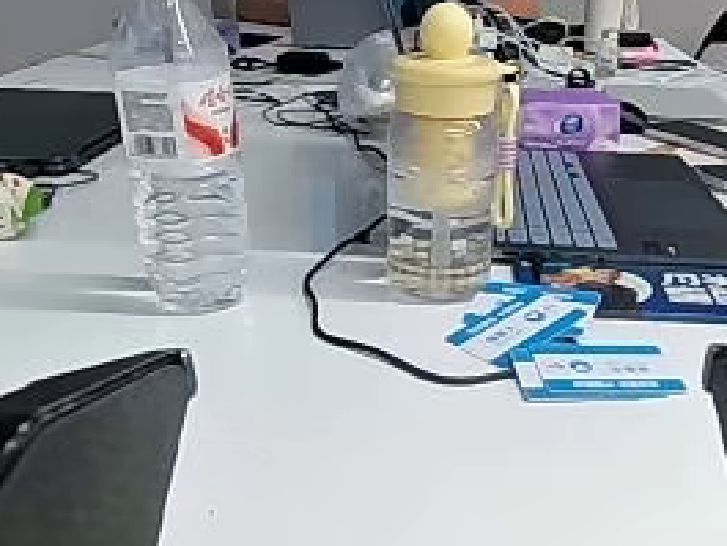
How much more remote from the camera is pixel (289, 292) than pixel (152, 122)?
a: 0.088 meters
b: 0.051 meters
c: 0.029 meters
=> a
Straight-line distance, pixel (297, 349) to pixel (629, 174)?
a: 0.710 meters
b: 0.325 meters
c: 0.480 meters
=> c
Which has more distance from the camera: pixel (423, 355) or pixel (322, 251)?
a: pixel (423, 355)
b: pixel (322, 251)
=> b
